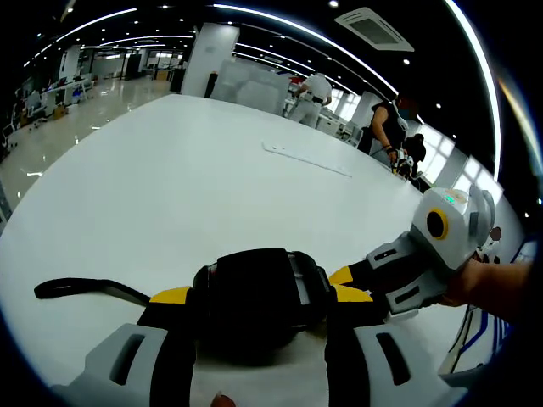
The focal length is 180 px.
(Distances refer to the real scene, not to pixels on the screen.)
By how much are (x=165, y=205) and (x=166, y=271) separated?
91mm

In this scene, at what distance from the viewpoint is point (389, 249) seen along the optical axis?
0.145 metres

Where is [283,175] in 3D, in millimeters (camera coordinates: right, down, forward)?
(34, -64, 365)

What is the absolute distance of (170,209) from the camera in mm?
195

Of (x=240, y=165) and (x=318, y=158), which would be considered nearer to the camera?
(x=240, y=165)

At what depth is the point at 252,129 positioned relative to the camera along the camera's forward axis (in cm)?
56.2

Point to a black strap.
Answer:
(81, 289)

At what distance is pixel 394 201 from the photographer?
56.6cm

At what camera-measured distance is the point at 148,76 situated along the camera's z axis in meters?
3.329

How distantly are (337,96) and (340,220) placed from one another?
279.71 inches

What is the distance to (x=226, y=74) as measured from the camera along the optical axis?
0.833 meters

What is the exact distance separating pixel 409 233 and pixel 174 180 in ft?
1.018

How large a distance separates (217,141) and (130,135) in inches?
8.60

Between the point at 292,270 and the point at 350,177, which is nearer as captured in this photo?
the point at 292,270

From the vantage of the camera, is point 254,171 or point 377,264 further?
point 254,171

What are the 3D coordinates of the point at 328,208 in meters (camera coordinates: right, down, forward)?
(0.116, 0.003, 0.326)

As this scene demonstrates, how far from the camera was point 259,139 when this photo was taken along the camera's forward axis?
1.617 feet

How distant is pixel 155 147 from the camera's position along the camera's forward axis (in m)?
0.288
